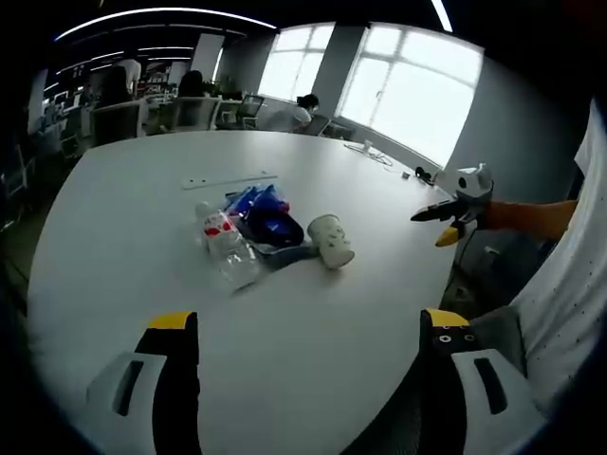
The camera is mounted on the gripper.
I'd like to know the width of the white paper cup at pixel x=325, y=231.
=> 0.049 m
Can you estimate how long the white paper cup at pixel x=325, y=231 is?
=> 0.096 m
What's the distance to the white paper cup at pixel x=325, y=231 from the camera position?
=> 0.349 m
